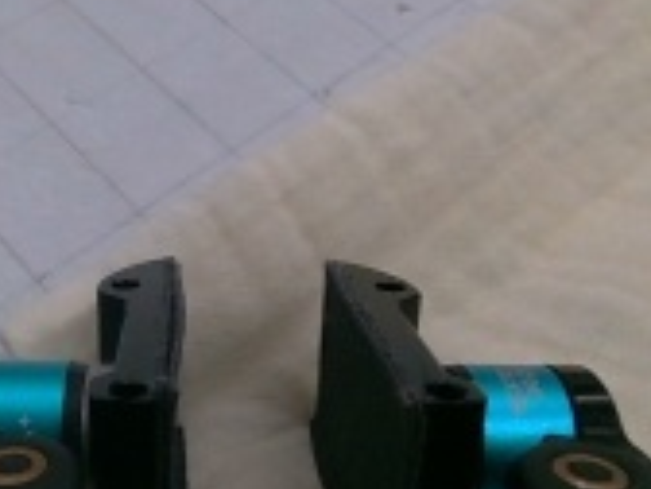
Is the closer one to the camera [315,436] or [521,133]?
[315,436]

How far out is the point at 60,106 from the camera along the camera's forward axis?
0.141m

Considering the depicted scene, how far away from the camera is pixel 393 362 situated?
81 millimetres

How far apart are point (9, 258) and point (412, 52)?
0.082 m

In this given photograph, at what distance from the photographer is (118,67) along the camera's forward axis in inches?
5.83

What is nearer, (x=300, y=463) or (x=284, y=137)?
(x=300, y=463)

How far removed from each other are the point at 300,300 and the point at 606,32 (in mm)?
86

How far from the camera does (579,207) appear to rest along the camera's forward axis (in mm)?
134

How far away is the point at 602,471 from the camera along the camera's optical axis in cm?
7.3

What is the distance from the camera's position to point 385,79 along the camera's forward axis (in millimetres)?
151

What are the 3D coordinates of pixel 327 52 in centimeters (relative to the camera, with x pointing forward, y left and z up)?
(15.8, 0.0, 3.5)

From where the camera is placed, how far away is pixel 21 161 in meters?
0.134

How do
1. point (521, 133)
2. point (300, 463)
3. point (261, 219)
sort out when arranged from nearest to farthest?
1. point (300, 463)
2. point (261, 219)
3. point (521, 133)

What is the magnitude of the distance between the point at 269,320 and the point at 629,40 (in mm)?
93

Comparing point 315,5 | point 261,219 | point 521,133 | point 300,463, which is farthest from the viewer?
point 315,5

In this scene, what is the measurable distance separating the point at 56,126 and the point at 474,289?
2.87 inches

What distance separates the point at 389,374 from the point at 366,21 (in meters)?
0.100

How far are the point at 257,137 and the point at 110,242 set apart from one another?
3.2 centimetres

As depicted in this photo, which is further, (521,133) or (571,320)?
(521,133)

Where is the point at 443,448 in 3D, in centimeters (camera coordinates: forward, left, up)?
(7.5, -1.0, -1.8)

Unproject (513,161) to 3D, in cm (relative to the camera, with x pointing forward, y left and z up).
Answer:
(13.9, -2.8, 1.3)

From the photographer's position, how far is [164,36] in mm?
154

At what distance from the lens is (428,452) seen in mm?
75
